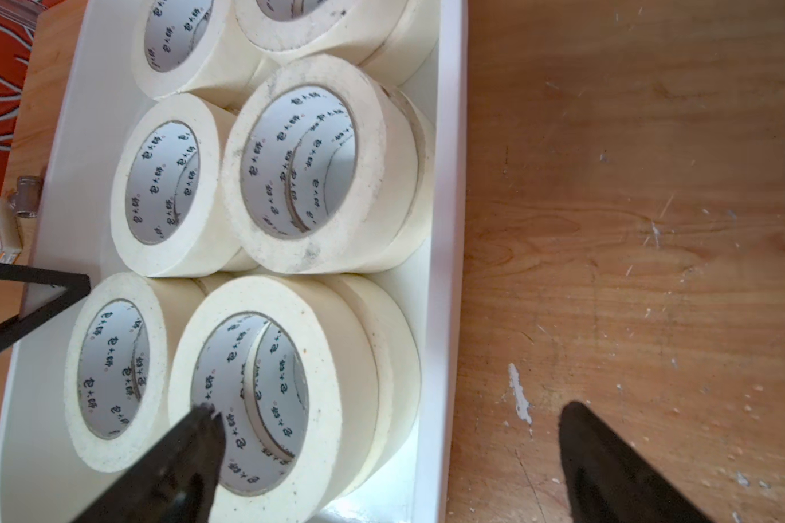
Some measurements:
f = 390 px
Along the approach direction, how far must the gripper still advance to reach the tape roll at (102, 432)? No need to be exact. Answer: 10 cm.
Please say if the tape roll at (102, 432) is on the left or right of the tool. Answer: Left.
